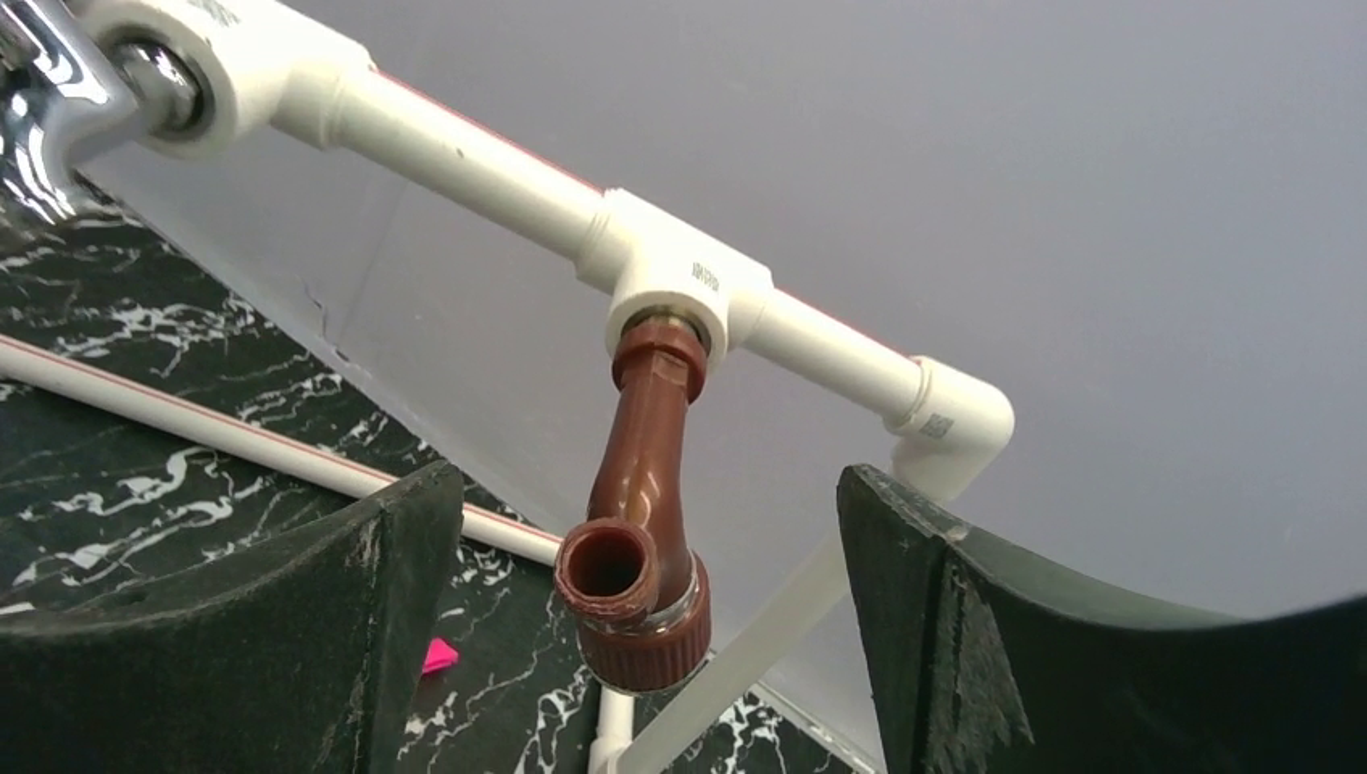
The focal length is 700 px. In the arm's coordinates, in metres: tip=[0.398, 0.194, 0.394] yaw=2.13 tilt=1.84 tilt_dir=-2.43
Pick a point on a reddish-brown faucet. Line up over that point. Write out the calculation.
Reddish-brown faucet: at (634, 589)
Spot straight below the gripper: (628, 507)
Offset right in the image ~ 0.004 m
Offset up in the image ~ -0.020 m
Image right, in the arm's axes = (cos(yaw), sin(yaw)) = (cos(2.13), sin(2.13)) = (-0.531, 0.848)
Image up, in the arm's axes = (-sin(yaw), cos(yaw)) = (-0.848, -0.531)
Move = offset right * image right + offset up * image up = 0.004 * (-0.531, 0.848) + (-0.020) * (-0.848, -0.531) = (0.015, 0.014) m
New position = tip + move = (0.398, 0.194) + (0.015, 0.014) = (0.413, 0.208) m
Distance to move = sqrt(0.015**2 + 0.014**2) = 0.021 m
Lined up already (within 0.02 m)? 0.021 >= 0.02, so no
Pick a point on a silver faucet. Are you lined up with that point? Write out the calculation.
Silver faucet: at (87, 100)
Spot straight below the gripper: (628, 507)
Offset right in the image ~ -0.136 m
Offset up in the image ~ 0.043 m
Image right, in the arm's axes = (cos(yaw), sin(yaw)) = (cos(2.13), sin(2.13)) = (-0.531, 0.848)
Image up, in the arm's axes = (-sin(yaw), cos(yaw)) = (-0.848, -0.531)
Move = offset right * image right + offset up * image up = -0.136 * (-0.531, 0.848) + 0.043 * (-0.848, -0.531) = (0.036, -0.138) m
New position = tip + move = (0.398, 0.194) + (0.036, -0.138) = (0.434, 0.056) m
Distance to move = sqrt(0.036**2 + (-0.138)**2) = 0.143 m
Lined up (within 0.02 m)? 0.143 >= 0.02, so no
